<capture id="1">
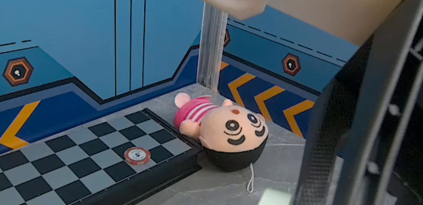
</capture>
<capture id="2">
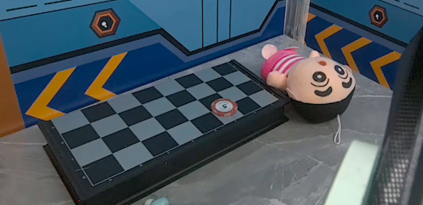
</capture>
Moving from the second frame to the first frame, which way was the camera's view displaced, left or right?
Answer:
right
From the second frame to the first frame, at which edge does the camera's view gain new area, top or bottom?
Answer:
top
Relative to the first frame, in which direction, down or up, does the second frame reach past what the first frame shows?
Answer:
down
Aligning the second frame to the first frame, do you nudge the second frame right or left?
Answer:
left
